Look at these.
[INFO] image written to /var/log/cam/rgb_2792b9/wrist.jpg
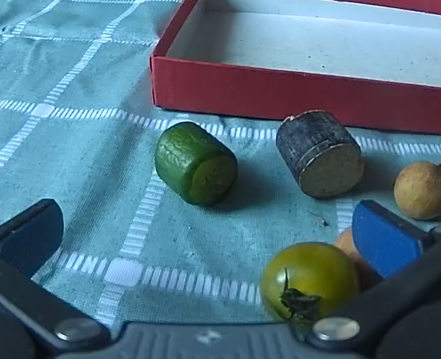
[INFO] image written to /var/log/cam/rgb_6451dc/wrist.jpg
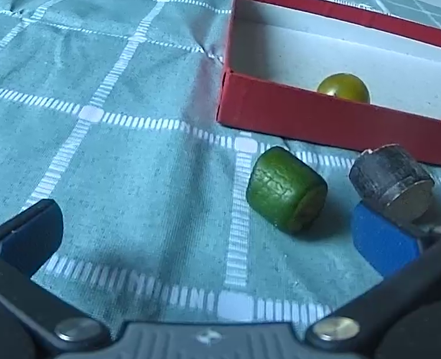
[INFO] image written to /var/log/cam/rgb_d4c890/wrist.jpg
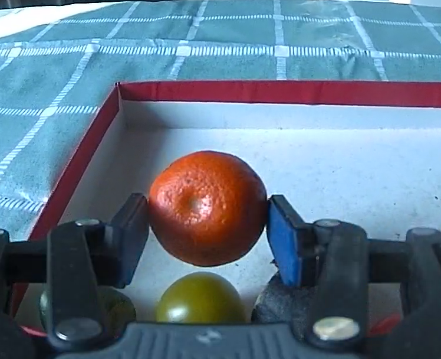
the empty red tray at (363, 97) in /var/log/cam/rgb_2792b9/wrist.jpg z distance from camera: 0.234 m.
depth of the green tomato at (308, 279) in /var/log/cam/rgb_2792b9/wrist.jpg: 0.139 m.
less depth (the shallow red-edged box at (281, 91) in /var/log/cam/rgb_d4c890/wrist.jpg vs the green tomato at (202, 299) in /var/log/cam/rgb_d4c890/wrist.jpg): The green tomato.
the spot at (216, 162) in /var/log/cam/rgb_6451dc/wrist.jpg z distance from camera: 0.229 m.
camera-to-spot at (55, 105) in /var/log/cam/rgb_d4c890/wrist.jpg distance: 0.327 m.
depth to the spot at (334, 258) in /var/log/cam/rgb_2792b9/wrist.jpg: 0.143 m.
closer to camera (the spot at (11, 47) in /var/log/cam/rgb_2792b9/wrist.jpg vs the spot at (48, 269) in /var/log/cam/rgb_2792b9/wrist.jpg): The spot at (48, 269) in /var/log/cam/rgb_2792b9/wrist.jpg.
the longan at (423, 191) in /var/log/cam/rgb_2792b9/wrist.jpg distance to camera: 0.186 m.
